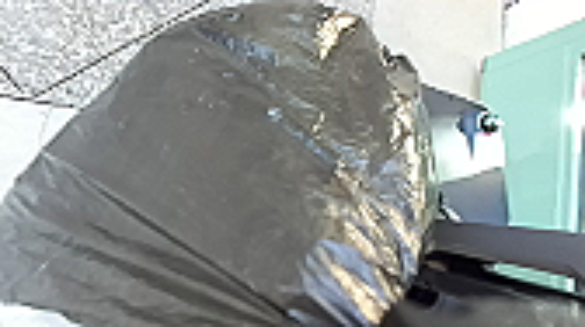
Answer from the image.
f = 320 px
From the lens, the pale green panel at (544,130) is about 0.86 m away.
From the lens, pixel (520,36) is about 1.20 m away.
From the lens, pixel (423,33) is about 1.01 m away.
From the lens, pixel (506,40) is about 1.20 m away.
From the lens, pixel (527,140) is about 0.90 m away.
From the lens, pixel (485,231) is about 0.26 m away.
